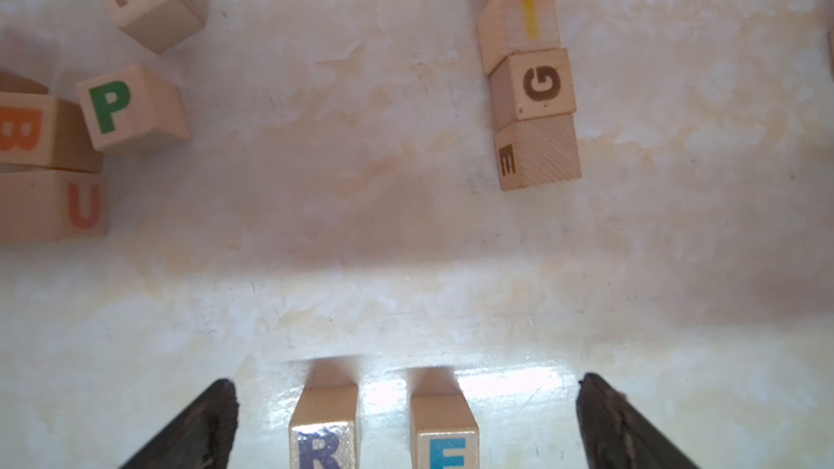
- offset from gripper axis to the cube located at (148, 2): left: 114 mm, then up: 85 mm
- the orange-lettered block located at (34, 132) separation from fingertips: 186 mm
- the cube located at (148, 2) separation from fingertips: 185 mm
